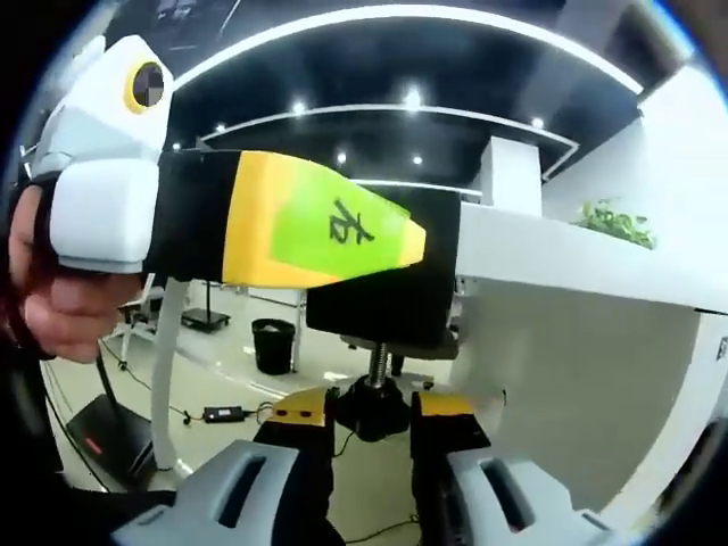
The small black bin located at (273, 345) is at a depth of 1.24 m.
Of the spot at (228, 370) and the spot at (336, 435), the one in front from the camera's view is the spot at (336, 435).
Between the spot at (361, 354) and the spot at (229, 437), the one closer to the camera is the spot at (229, 437).
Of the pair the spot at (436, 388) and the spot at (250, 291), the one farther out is the spot at (250, 291).
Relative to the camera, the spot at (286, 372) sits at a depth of 1.31 m.
